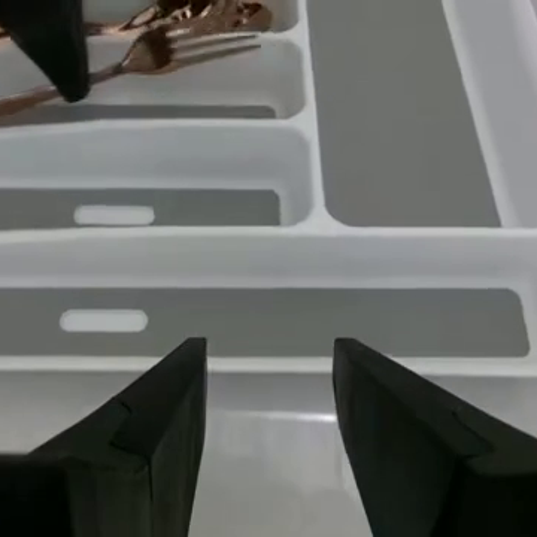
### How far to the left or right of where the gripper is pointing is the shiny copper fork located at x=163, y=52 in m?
left 0.045

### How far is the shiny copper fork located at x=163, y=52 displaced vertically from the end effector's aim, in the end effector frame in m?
up 0.075

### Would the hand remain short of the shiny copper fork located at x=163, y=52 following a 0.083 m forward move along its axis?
Yep.

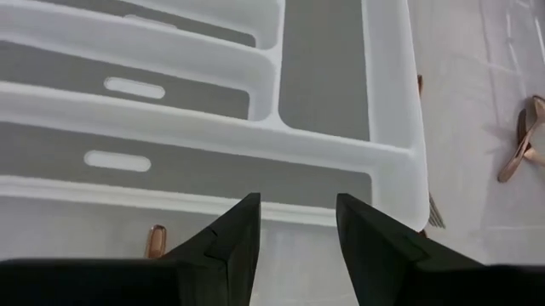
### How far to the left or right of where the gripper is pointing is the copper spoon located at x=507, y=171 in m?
right 0.256

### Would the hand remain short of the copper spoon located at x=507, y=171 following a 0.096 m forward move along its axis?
Yep.

